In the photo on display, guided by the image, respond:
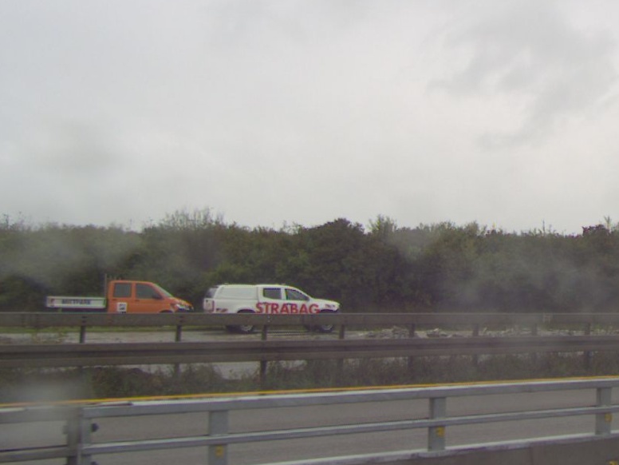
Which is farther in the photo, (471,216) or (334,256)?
(471,216)

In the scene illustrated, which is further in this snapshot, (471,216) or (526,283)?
(471,216)

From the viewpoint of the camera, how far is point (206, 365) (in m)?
12.7

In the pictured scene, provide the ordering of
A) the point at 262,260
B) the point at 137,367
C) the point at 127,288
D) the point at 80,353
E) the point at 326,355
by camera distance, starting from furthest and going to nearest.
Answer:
the point at 262,260 → the point at 127,288 → the point at 326,355 → the point at 137,367 → the point at 80,353

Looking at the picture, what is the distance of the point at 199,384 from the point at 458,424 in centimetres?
769

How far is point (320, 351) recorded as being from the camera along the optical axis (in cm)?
1280

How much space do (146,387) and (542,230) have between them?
38462 millimetres

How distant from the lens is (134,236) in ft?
152

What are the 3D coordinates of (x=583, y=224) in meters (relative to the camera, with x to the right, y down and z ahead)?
(17.56, -0.63, 48.55)

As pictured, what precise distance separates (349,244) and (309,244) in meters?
2.23

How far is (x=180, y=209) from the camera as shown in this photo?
48291 millimetres

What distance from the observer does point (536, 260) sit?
148 feet

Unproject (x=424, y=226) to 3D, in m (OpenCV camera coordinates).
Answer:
(7.27, -0.37, 49.07)

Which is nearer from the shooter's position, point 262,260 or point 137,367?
point 137,367

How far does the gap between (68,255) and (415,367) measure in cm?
3533

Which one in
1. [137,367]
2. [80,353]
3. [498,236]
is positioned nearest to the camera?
[80,353]

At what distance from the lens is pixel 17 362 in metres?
11.3

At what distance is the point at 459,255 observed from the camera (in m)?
45.7

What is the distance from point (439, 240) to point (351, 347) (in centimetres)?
3380

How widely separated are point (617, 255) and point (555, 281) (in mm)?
4597

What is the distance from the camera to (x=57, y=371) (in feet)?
39.2

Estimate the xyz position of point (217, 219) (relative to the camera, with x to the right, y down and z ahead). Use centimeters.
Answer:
(-507, -66, 4705)

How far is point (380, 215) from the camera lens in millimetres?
48114
